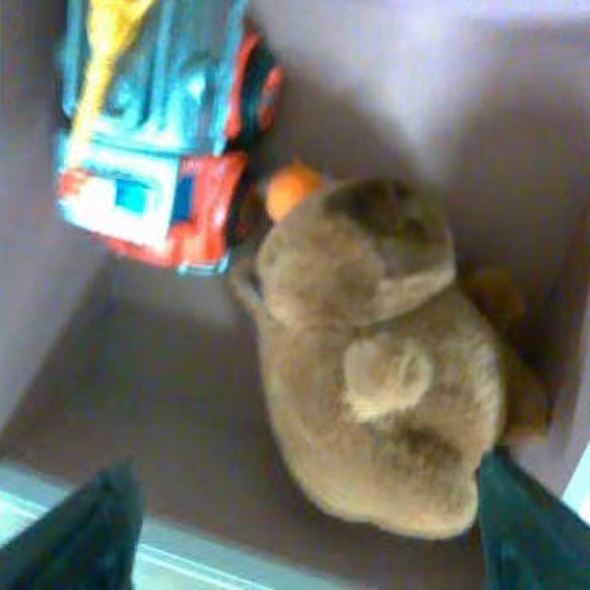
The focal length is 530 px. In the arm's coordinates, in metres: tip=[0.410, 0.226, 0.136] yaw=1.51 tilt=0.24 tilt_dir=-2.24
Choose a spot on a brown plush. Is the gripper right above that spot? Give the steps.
Brown plush: at (400, 385)
Going straight down, the gripper lands at: (342, 342)
Offset right in the image ≈ 0.018 m
Offset up in the image ≈ -0.010 m
Image right, in the arm's axes = (cos(yaw), sin(yaw)) = (cos(1.51), sin(1.51)) = (0.061, 0.998)
Image up, in the arm's axes = (-sin(yaw), cos(yaw)) = (-0.998, 0.061)
Move = offset right × image right + offset up × image up = 0.018 × (0.061, 0.998) + (-0.010) × (-0.998, 0.061) = (0.011, 0.017) m
Goal = tip + move = (0.410, 0.226) + (0.011, 0.017) = (0.421, 0.243) m
Distance to move = √(0.011² + 0.017²) = 0.02025 m
Lined up (within 0.02 m)? 0.02025 ≥ 0.02, so no
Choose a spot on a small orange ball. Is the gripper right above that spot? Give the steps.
Small orange ball: at (294, 182)
Going straight down, the gripper lands at: (342, 342)
Offset right in the image ≈ -0.025 m
Offset up in the image ≈ 0.044 m
Image right, in the arm's axes = (cos(yaw), sin(yaw)) = (cos(1.51), sin(1.51)) = (0.061, 0.998)
Image up, in the arm's axes = (-sin(yaw), cos(yaw)) = (-0.998, 0.061)
Move = offset right × image right + offset up × image up = -0.025 × (0.061, 0.998) + 0.044 × (-0.998, 0.061) = (-0.045, -0.022) m
Goal = tip + move = (0.410, 0.226) + (-0.045, -0.022) = (0.365, 0.204) m
Distance to move = √((-0.045)² + (-0.022)²) = 0.050 m
Lined up (within 0.02 m)? 0.050 ≥ 0.02, so no
